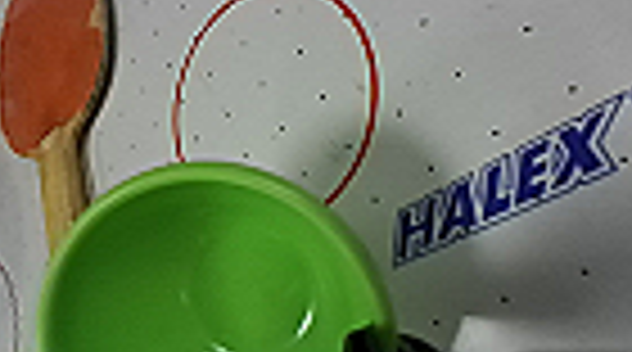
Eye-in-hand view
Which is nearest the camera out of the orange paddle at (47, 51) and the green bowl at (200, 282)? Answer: green bowl
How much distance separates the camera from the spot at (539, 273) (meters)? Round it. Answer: 0.13
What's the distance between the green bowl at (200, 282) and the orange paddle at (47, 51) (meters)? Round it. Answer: 0.26
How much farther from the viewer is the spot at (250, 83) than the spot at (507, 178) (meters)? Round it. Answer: 0.07
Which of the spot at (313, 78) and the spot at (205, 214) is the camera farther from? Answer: spot at (313, 78)
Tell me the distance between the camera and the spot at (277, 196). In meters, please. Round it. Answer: 0.11
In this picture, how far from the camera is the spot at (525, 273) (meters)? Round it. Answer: 0.13
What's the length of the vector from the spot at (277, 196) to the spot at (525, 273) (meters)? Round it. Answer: 0.09
